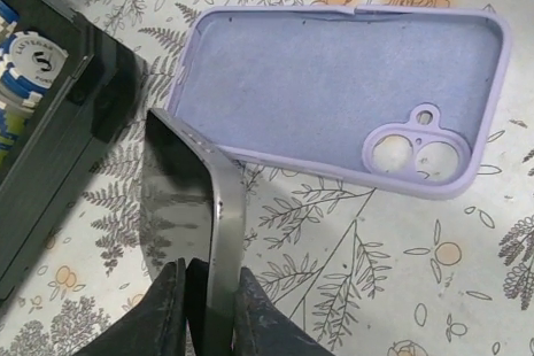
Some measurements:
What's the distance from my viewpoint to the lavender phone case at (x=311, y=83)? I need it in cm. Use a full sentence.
From where the picture was taken, the lavender phone case at (x=311, y=83) is about 22.8 cm away.
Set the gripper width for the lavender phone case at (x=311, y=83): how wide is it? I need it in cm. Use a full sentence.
The true width of the lavender phone case at (x=311, y=83) is 7.7 cm.
